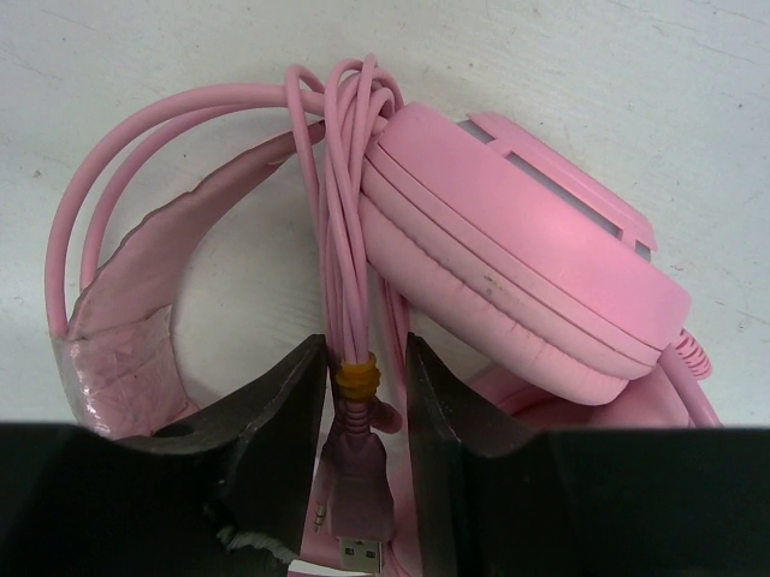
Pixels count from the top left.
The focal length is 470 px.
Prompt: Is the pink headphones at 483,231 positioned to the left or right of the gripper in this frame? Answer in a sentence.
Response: The pink headphones at 483,231 lies to the gripper's right.

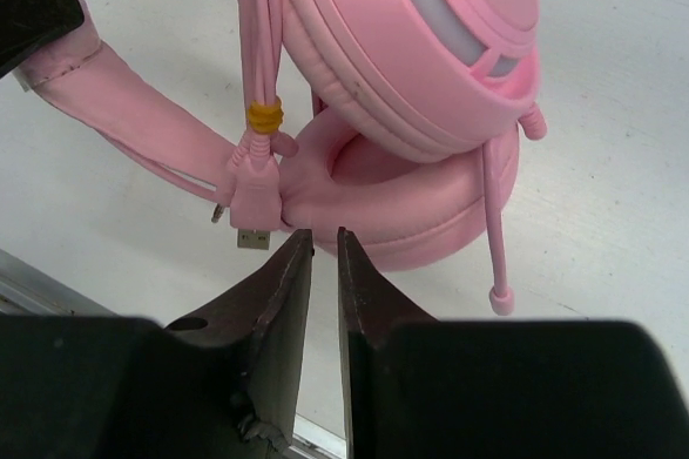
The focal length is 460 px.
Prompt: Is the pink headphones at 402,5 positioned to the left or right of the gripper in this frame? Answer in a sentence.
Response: The pink headphones at 402,5 lies to the gripper's right.

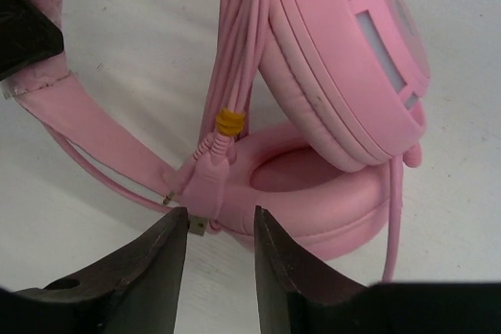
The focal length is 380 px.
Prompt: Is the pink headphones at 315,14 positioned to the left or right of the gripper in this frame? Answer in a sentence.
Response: The pink headphones at 315,14 lies to the gripper's right.

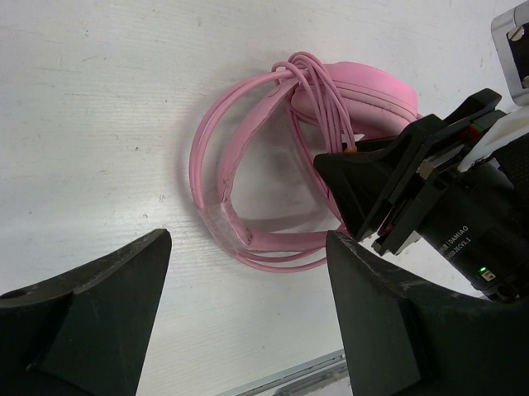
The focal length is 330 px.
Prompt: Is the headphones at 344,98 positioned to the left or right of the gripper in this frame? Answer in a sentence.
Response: The headphones at 344,98 lies to the gripper's right.

